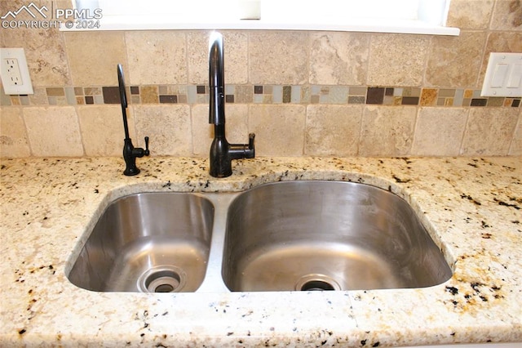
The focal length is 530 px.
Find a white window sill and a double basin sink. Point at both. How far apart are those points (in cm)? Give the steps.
White window sill: at (263, 26), depth ≈ 127.1 cm
Double basin sink: at (260, 243), depth ≈ 136.4 cm
Gap in the image plane ≈ 53.2 cm
Depth gap = 136.4 - 127.1 = 9.3 cm
Straight-line distance = √(gap in the image plane² + depth gap²) = √(53.2² + 9.3²) = 54.0 cm
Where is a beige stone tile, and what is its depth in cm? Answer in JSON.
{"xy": [338, 58], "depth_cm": 132.0}
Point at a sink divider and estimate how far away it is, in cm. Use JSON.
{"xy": [217, 243], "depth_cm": 108.8}
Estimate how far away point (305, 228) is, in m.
1.38
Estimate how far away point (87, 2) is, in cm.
132.7
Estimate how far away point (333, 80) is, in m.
1.34
